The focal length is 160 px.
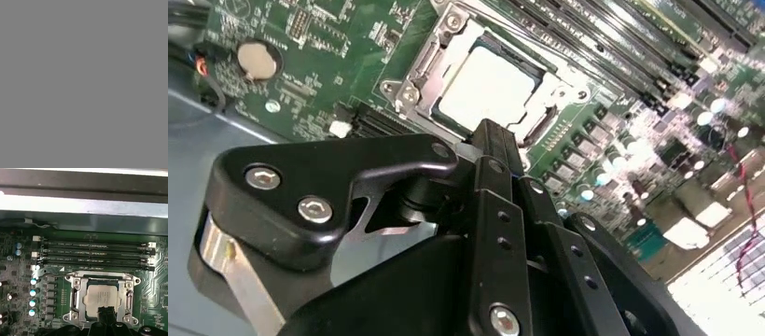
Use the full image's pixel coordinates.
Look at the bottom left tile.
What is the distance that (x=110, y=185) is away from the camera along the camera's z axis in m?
0.070

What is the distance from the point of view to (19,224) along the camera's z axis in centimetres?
20.0

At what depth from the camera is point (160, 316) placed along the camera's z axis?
215 millimetres

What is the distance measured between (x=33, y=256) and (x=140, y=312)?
160 millimetres

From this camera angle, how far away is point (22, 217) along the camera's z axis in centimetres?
17.3

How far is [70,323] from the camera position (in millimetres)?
222

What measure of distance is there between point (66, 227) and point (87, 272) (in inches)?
2.59

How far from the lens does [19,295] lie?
22.8cm

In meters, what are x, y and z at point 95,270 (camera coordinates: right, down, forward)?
(0.016, 0.024, 0.221)

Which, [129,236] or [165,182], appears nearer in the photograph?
[165,182]

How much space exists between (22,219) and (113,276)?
0.130 metres

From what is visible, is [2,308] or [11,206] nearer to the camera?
[11,206]

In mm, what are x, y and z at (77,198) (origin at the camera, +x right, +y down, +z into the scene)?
(-3, -24, 72)

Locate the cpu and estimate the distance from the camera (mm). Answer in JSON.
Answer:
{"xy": [102, 296], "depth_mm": 212}

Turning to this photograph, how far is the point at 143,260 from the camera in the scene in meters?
0.209

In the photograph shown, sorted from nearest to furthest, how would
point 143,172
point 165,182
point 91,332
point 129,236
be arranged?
point 165,182
point 91,332
point 129,236
point 143,172

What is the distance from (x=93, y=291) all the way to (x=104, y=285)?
16 mm

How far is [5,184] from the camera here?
74 mm
